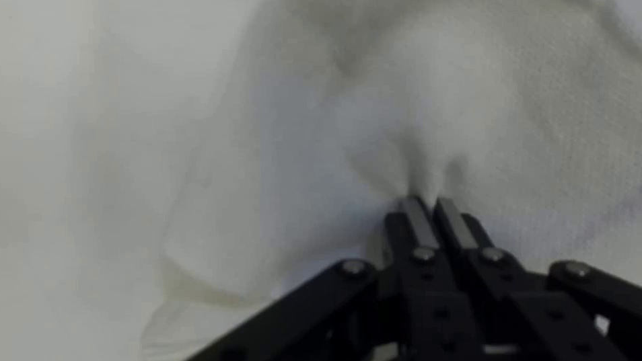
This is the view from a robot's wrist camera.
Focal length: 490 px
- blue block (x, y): Not in the image
- the cloth @ <484, 111>–pixel <161, 95> distance: 116mm
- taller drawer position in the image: Not in this picture
